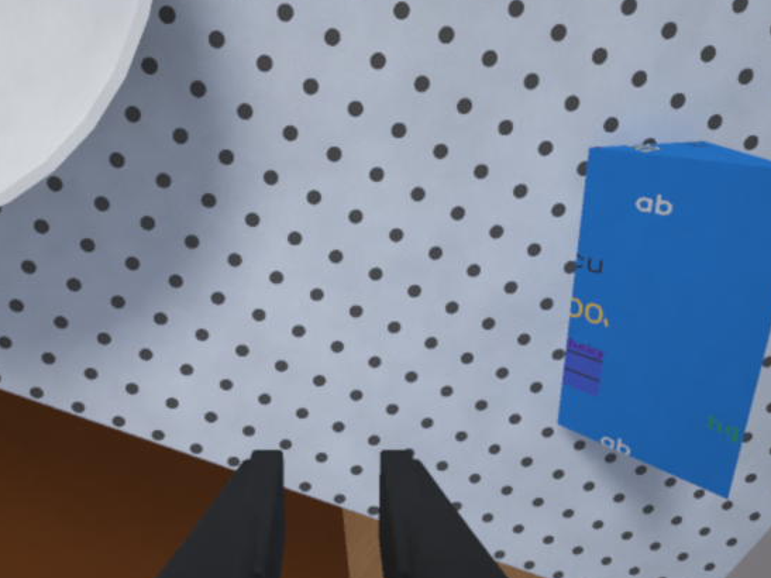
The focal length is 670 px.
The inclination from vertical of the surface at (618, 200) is 38°.
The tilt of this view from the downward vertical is 23°.
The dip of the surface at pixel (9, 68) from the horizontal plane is 39°.
